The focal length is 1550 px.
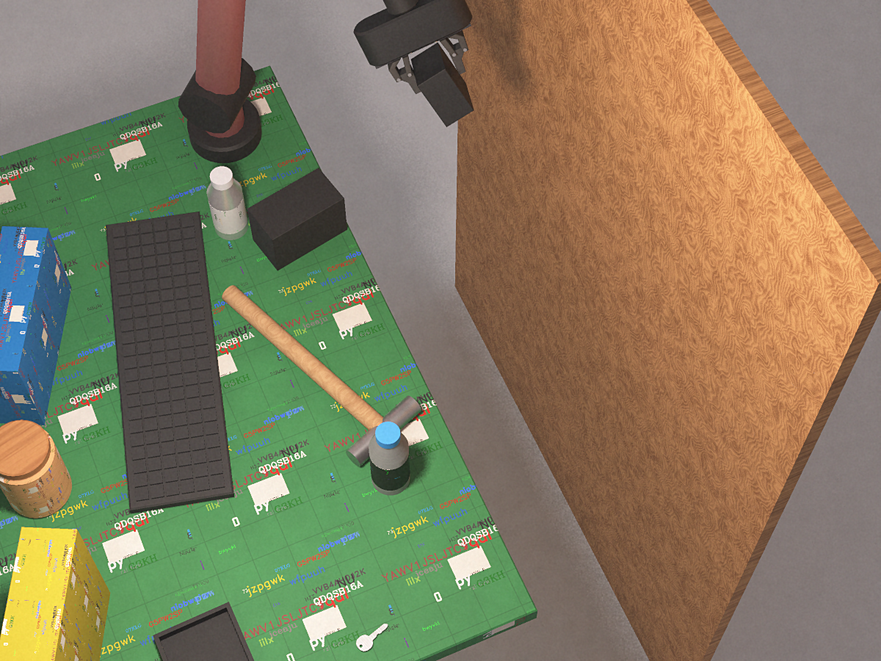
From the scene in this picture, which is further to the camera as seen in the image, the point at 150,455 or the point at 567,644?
the point at 567,644

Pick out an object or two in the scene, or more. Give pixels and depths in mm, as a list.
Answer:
- bottle (389,460): 1871 mm
- hammer (322,375): 2011 mm

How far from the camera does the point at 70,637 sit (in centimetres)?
170.2

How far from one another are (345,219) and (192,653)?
0.629m

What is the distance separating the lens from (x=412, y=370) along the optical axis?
80.44 inches

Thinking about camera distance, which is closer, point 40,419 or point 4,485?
point 4,485

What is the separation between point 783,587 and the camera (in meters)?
2.788

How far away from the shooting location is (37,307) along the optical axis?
1945 mm

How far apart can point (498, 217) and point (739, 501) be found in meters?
0.792

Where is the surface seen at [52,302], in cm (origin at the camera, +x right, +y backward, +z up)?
(-50.5, -201.4, 3.7)

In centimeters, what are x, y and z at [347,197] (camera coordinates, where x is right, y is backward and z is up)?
(-19.3, -321.2, 27.5)

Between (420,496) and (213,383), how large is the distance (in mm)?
312

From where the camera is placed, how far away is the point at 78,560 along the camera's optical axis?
172.8 centimetres

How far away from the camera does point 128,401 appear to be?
2.001 meters

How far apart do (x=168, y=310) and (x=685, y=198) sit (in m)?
0.711

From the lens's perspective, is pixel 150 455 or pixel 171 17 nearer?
pixel 150 455

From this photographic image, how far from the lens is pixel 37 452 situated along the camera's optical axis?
184.4 cm

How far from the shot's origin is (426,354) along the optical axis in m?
3.027
